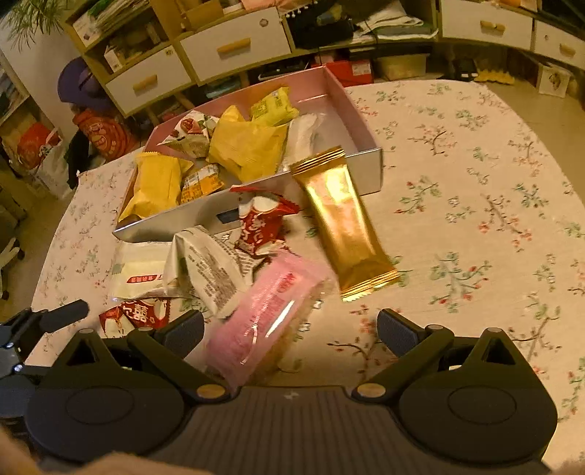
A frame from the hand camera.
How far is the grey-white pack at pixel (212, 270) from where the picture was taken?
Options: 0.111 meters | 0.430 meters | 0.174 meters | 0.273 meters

0.174 meters

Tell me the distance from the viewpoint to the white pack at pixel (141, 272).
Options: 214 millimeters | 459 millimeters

214 millimeters

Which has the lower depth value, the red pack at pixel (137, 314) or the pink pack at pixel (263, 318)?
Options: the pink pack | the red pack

the pink pack

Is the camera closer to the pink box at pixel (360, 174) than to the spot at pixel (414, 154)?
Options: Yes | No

Yes

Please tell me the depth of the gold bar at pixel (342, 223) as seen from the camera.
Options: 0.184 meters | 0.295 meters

0.184 meters

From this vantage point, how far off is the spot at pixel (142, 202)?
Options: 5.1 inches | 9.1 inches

9.1 inches

